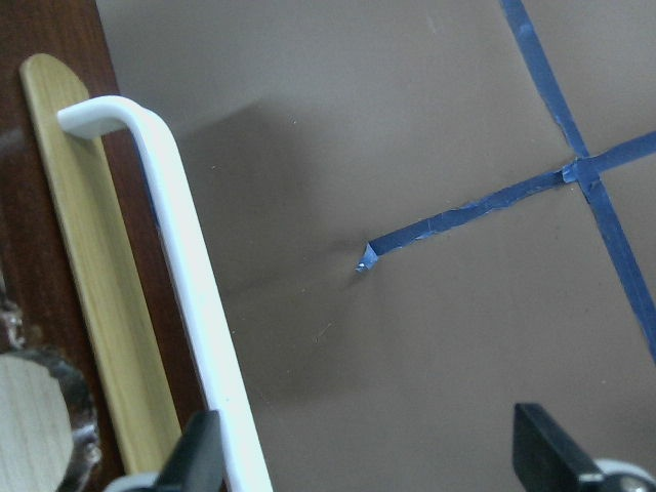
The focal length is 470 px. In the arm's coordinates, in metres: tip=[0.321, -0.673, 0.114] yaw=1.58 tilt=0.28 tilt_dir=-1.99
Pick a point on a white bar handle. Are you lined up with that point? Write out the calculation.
White bar handle: at (92, 118)
Spot straight below the gripper: (403, 353)
Error right in the image ≈ -0.076 m
Error up in the image ≈ 0.100 m
Image right, in the arm's axes = (cos(yaw), sin(yaw)) = (cos(1.58), sin(1.58)) = (-0.009, 1.000)
Image up, in the arm's axes = (-sin(yaw), cos(yaw)) = (-1.000, -0.009)
Move = error right × image right + error up × image up = -0.076 × (-0.009, 1.000) + 0.100 × (-1.000, -0.009) = (-0.099, -0.077) m
Target = tip + move = (0.321, -0.673) + (-0.099, -0.077) = (0.222, -0.750) m
Length of the move = √((-0.099)² + (-0.077)²) = 0.125 m
Lined up (within 0.02 m)? 0.125 ≥ 0.02, so no
